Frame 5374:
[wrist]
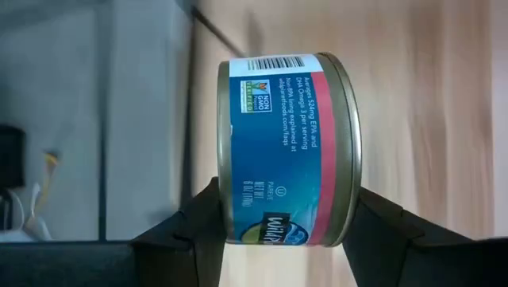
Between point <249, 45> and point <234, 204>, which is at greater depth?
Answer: point <249, 45>
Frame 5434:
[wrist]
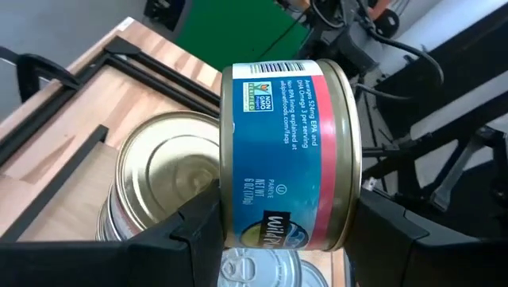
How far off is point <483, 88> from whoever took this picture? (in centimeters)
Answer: 265.8 centimetres
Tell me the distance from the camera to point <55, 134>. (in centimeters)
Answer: 42.0 centimetres
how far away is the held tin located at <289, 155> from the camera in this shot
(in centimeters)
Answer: 8.2 centimetres
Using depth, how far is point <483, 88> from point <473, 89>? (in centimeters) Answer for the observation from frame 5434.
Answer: 9.5 centimetres
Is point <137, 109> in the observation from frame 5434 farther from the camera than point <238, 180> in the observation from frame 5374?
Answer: yes
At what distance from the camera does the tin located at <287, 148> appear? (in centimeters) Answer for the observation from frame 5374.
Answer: 7.8 centimetres
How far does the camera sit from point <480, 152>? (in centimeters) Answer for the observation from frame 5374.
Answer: 29.5 centimetres
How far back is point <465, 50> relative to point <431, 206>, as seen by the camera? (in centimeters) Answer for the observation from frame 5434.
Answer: 200.6 centimetres
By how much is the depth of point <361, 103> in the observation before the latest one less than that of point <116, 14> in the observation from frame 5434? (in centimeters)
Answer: 140.0 centimetres
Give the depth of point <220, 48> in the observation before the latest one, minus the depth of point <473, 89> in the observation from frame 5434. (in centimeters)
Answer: -231.6 centimetres
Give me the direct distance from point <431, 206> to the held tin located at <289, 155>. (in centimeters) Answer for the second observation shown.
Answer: 95.9 centimetres
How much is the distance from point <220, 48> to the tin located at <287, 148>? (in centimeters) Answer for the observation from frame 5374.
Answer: 39.5 centimetres
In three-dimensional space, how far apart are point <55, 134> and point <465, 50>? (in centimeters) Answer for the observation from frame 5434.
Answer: 375.4 centimetres
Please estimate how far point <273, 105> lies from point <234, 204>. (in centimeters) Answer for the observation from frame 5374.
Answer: 3.4 centimetres
